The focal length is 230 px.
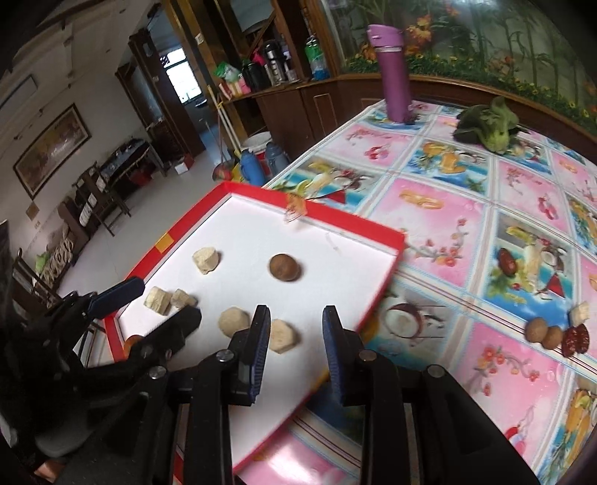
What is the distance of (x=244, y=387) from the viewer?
66 mm

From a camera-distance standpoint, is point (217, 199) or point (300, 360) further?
point (217, 199)

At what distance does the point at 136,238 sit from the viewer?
6.623 ft

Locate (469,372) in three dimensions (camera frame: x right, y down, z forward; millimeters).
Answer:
(127, 88, 114)

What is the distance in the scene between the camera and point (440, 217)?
21.2 centimetres

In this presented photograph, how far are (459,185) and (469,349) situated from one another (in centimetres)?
20.7

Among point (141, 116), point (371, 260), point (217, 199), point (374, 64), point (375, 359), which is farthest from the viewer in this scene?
point (141, 116)

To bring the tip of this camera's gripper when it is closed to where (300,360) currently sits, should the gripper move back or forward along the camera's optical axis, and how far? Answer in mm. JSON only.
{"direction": "forward", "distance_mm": 25}

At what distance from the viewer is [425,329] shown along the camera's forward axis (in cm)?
14.9

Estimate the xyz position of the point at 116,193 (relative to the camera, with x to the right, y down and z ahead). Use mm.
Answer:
(-2533, -831, 2438)

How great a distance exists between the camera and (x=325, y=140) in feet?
1.22

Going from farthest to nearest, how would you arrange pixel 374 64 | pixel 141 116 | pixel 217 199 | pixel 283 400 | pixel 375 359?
pixel 141 116 → pixel 374 64 → pixel 217 199 → pixel 283 400 → pixel 375 359

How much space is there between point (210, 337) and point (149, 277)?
0.490 ft

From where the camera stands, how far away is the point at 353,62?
979 millimetres

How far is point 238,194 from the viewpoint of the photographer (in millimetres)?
310

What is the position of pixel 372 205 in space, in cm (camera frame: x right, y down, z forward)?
(8.9, -5.4, 25.3)

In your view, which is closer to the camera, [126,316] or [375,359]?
[375,359]

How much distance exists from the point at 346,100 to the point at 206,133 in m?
3.22

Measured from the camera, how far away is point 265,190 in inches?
10.35

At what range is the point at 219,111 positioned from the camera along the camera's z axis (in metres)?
1.64

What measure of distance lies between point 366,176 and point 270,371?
0.26 m

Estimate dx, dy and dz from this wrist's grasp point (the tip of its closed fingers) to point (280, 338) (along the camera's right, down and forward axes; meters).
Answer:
(-0.012, 0.025, 0.026)

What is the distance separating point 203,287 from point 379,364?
199 mm

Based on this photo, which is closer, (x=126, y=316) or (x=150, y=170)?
(x=126, y=316)

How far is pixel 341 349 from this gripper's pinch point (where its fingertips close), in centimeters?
5.0

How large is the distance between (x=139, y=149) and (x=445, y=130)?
3684mm

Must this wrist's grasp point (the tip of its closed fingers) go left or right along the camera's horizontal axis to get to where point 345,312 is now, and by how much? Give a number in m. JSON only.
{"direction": "right", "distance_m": 0.037}
